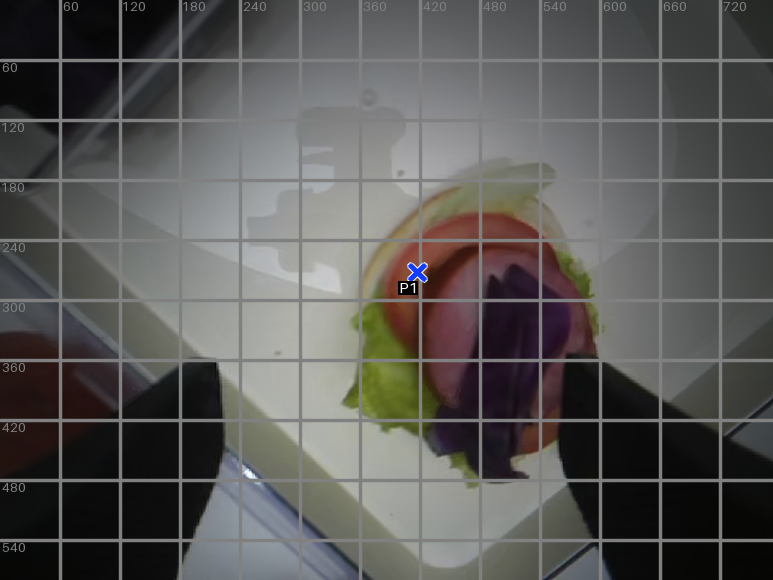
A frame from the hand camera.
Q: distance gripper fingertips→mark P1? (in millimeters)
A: 79 millimetres.
